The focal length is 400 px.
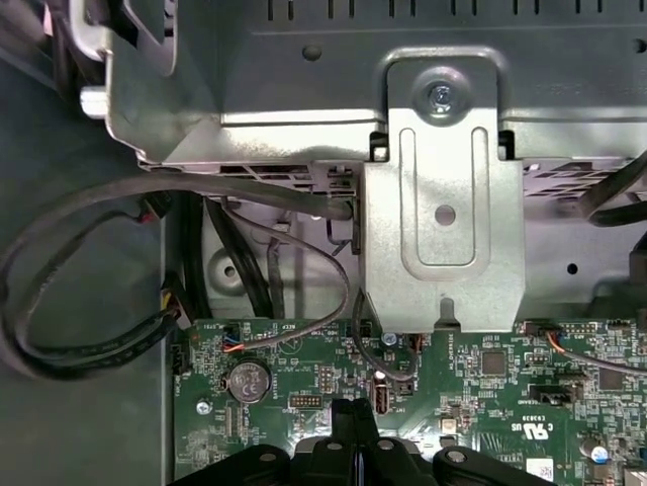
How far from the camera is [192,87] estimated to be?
0.102 m

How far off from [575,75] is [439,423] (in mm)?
162

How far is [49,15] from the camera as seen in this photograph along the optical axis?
0.376 ft

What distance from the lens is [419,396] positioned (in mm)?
201

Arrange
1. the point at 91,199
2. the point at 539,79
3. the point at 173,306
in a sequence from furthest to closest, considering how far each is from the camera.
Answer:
the point at 173,306, the point at 539,79, the point at 91,199

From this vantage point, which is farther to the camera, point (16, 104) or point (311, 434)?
point (311, 434)

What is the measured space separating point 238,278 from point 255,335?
0.034 meters

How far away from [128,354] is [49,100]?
3.46 inches

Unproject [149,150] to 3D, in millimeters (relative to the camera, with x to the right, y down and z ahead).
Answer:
(-34, -19, 78)

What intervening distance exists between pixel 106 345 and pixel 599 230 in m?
0.240

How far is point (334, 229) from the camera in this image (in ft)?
0.706

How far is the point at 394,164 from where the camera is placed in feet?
0.402

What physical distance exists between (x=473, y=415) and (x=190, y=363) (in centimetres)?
14.6

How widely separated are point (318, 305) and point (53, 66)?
15.2 centimetres

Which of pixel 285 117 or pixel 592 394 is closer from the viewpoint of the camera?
pixel 285 117

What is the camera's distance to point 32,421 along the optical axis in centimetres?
11.4

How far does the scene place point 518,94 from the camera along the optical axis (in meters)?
0.121

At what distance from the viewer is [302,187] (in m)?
0.175

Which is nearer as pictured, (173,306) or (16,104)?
(16,104)

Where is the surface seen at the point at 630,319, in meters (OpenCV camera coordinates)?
(0.155, 0.036, 0.199)

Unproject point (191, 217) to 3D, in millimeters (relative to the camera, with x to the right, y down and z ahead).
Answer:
(-71, -17, 219)

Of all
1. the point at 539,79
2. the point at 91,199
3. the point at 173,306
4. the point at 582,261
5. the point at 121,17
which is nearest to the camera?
the point at 121,17

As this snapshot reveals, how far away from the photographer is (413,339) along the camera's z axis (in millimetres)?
201
